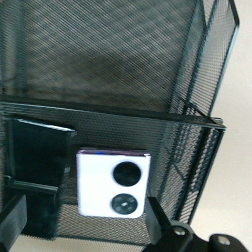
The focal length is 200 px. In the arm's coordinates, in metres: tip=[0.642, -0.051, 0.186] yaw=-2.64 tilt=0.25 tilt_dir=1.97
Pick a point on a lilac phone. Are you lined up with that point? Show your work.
Lilac phone: pixel (114, 182)
Where the gripper would land: (91, 165)
Offset right in the image ≈ 0.024 m
Offset up in the image ≈ -0.021 m
Image right, in the arm's axes = (cos(yaw), sin(yaw)) = (cos(-2.64), sin(-2.64)) = (-0.877, -0.481)
Image up, in the arm's axes = (-sin(yaw), cos(yaw)) = (0.481, -0.877)
Move = offset right × image right + offset up × image up = 0.024 × (-0.877, -0.481) + (-0.021) × (0.481, -0.877) = (-0.031, 0.007) m
New position = tip + move = (0.642, -0.051) + (-0.031, 0.007) = (0.611, -0.044) m
Distance to move = √((-0.031)² + 0.007²) = 0.032 m
Lined up (within 0.02 m)? 0.032 ≥ 0.02, so no
